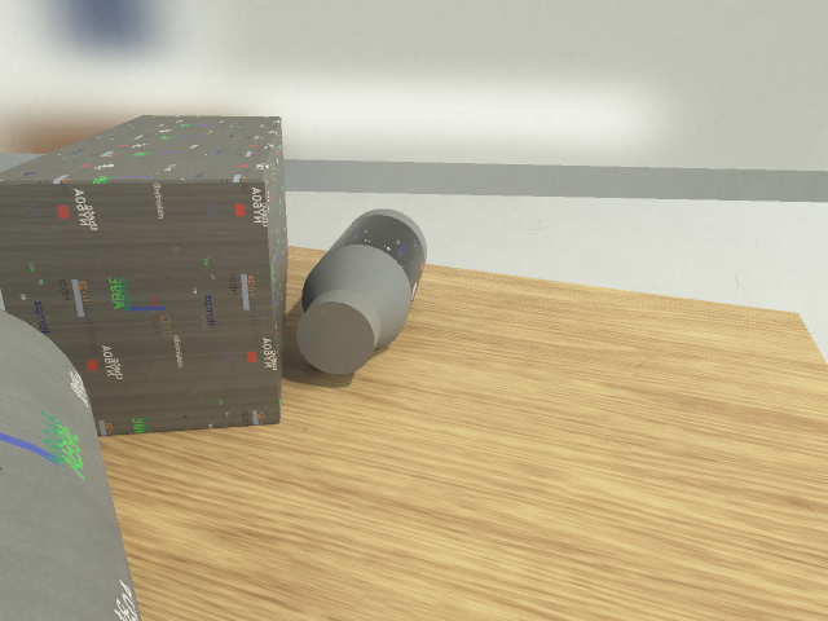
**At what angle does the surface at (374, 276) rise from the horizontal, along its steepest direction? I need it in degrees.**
39

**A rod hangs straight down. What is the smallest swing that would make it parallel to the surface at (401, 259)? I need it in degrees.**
41

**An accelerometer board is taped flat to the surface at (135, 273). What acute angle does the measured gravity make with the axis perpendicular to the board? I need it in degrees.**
90

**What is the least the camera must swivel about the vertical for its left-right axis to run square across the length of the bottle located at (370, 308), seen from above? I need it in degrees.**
6

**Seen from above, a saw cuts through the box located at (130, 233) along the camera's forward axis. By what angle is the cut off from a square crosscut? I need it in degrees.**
80

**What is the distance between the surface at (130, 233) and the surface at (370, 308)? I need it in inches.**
3.5

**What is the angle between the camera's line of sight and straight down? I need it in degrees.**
68

